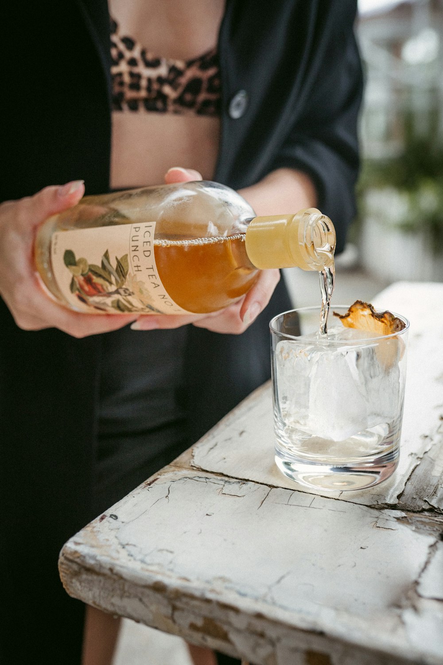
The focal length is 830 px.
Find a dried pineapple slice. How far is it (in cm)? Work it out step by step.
Position in the image: (376, 329)
Edges: (351, 304), (402, 357)
Apparent span = √((402 − 351)² + (357 − 304)²) = 74 px
Physical span ≈ 4.5 cm
Depth = focal length × physical span / apparent span = 830 × 4.5 / 74 = 50.5 cm
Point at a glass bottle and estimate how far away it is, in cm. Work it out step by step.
Position in the image: (171, 250)
Edges: (35, 258), (332, 236)
Apparent span = √((332 − 35)² + (258 − 236)²) = 298 px
Physical span ≈ 19.6 cm
Depth = focal length × physical span / apparent span = 830 × 19.6 / 298 = 54.6 cm
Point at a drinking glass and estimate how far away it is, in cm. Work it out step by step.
Position in the image: (336, 400)
Edges: (319, 307), (348, 489)
Apparent span = √((348 − 319)² + (489 − 307)²) = 184 px
Physical span ≈ 10.8 cm
Depth = focal length × physical span / apparent span = 830 × 10.8 / 184 = 48.7 cm
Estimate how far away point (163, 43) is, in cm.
76.0
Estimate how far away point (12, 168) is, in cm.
72.9
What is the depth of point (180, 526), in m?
0.463
